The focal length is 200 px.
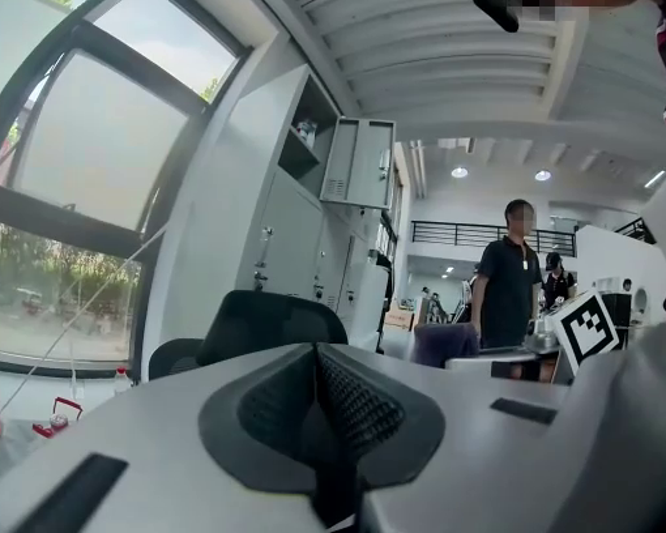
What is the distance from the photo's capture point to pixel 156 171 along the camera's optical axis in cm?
77.0

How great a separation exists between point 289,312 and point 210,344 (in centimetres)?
19.5

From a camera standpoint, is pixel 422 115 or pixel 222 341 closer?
pixel 222 341

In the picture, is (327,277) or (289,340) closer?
(289,340)

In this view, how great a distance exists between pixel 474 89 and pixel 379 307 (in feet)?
7.320

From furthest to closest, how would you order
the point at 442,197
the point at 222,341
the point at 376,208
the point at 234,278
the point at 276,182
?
the point at 442,197 > the point at 376,208 > the point at 276,182 > the point at 234,278 > the point at 222,341

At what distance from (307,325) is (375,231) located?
1.098 meters

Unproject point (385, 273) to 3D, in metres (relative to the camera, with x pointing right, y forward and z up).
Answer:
(0.449, 1.668, -0.064)

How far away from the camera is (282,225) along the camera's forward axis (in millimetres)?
565

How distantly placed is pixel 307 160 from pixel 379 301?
49.12 inches

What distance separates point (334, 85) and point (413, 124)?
0.857 metres

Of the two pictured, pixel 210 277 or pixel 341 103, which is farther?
pixel 341 103

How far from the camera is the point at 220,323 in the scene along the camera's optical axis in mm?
368

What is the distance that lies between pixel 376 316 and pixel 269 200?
1.408 meters

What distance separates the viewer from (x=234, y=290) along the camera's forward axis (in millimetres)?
420

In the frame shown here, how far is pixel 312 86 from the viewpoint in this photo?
604 millimetres

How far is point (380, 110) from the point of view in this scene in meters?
1.783

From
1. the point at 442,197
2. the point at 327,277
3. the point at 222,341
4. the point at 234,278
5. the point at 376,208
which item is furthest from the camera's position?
the point at 442,197

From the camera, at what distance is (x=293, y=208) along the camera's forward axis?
59.4 centimetres

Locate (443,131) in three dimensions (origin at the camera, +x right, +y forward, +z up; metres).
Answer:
(1.130, 1.593, 1.316)

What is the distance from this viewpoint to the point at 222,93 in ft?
2.765

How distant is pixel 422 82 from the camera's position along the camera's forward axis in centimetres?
134.2

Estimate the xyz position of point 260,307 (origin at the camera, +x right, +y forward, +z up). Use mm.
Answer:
(-165, 436, -97)
